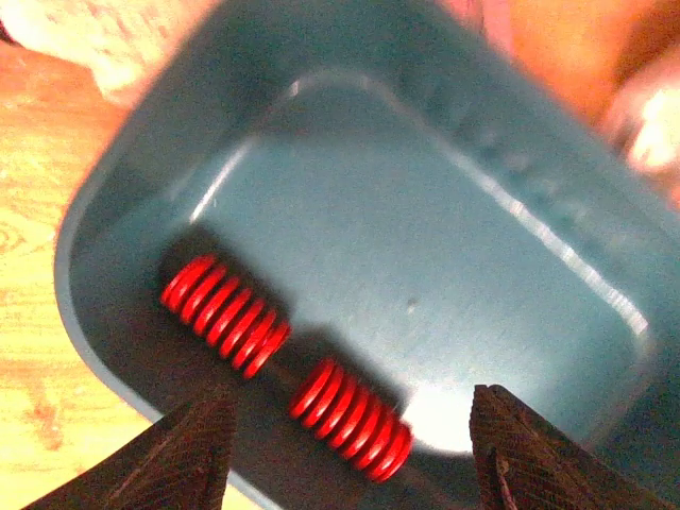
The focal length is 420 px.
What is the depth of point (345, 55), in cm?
17.1
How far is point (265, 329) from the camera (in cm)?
17.5
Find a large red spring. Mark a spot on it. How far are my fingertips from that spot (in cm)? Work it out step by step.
Where the fingertips would meet: at (350, 405), depth ≈ 9.5 cm
Large red spring: at (210, 300), depth ≈ 17.2 cm
Forward = object depth − fingertip depth = 17.2 − 9.5 = 7.7 cm
Right of the fingertips ≈ -5.8 cm
Down from the fingertips ≈ -1.7 cm
Distance = √(forward² + right² + down²) = √(7.7² + (-5.8)² + (-1.7)²) = 9.8 cm
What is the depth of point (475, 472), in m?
0.205
